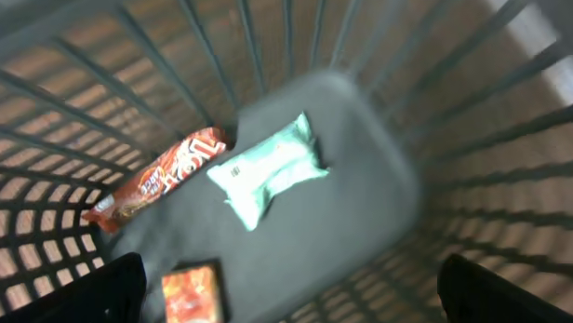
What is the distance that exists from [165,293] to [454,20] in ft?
1.21

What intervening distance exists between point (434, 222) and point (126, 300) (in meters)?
0.32

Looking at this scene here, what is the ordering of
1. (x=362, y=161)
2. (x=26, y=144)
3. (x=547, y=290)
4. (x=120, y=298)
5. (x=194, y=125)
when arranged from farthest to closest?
(x=362, y=161), (x=194, y=125), (x=26, y=144), (x=547, y=290), (x=120, y=298)

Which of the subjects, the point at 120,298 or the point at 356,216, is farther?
the point at 356,216

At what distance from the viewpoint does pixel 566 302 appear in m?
0.17

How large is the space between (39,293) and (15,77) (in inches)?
7.42

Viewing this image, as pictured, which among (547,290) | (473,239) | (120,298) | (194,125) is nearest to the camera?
(120,298)

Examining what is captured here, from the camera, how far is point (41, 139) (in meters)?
0.22

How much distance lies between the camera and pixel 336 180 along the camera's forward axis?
0.36m

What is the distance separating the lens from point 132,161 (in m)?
0.32

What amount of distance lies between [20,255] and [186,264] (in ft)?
0.49

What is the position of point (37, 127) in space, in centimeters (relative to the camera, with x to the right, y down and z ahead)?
(-17.2, -2.4, 20.9)

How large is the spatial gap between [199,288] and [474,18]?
1.136ft

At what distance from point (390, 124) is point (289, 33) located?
166 mm

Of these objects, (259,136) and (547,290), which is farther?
(259,136)

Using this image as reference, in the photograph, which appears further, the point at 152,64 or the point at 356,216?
the point at 356,216

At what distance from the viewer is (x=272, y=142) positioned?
0.35m

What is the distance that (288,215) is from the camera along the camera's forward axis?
1.172ft

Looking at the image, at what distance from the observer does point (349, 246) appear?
35.1 cm

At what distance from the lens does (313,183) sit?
1.190 ft

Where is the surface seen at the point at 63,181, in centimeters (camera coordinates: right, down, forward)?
(-21.0, 1.8, 28.5)

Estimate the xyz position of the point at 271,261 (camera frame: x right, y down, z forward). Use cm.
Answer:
(-1.8, 11.5, 34.9)

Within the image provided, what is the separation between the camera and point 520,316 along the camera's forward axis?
2.40 inches
